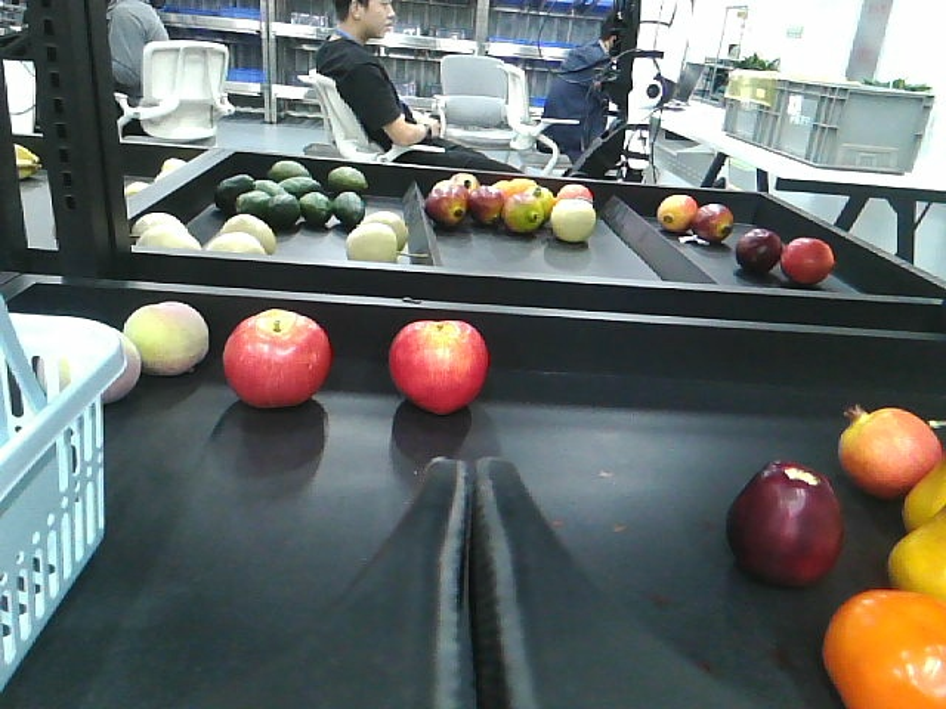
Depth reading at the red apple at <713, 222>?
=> 144.0 centimetres
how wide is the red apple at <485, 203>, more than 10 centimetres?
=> no
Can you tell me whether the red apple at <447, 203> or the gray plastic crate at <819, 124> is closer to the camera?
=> the red apple
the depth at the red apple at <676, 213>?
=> 149.0 centimetres
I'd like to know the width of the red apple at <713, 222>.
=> 7.9 centimetres
